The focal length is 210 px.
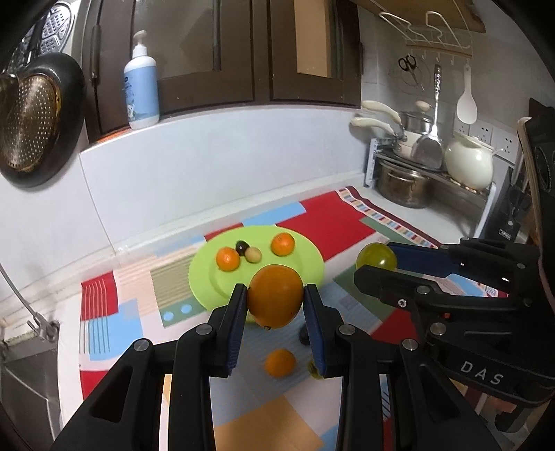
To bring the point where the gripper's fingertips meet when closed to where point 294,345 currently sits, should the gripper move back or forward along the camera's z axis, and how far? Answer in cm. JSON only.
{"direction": "forward", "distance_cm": 11.2}

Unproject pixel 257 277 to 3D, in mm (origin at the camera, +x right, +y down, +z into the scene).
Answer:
(-10, 23, 118)

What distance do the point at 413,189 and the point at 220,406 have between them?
0.64m

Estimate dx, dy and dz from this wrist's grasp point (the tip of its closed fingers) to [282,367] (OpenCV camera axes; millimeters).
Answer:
(8, 107, 67)

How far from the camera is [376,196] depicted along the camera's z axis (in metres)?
0.59

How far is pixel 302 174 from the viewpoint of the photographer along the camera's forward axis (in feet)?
1.67

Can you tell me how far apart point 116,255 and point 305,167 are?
46.9 centimetres

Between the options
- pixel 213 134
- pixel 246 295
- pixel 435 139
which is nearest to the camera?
pixel 246 295

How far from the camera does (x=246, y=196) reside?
1.486 feet

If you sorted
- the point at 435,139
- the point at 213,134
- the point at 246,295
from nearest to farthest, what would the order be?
the point at 246,295 → the point at 213,134 → the point at 435,139

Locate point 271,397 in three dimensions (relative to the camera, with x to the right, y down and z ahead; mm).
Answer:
(-4, 179, 186)

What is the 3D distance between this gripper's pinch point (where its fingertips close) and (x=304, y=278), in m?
0.20

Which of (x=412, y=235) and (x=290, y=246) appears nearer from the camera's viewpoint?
(x=290, y=246)

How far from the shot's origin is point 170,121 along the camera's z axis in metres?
0.29

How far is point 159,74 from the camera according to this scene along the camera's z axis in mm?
280

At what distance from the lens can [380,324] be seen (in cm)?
25.4

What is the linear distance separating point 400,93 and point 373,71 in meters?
0.12

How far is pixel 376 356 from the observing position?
0.198 ft

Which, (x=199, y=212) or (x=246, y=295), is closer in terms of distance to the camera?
(x=246, y=295)

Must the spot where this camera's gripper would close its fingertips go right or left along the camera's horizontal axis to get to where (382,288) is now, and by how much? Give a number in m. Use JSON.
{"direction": "right", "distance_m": 0.060}

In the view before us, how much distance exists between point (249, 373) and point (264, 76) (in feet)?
1.81

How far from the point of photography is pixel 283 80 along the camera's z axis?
0.41 meters

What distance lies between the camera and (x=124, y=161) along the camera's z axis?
0.27 meters

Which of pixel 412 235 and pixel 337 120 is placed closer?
pixel 412 235

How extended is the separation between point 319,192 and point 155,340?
1.619ft

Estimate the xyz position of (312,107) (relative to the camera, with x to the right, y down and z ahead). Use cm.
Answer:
(9.3, -31.8, 45.2)

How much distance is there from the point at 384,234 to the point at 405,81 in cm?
52.4
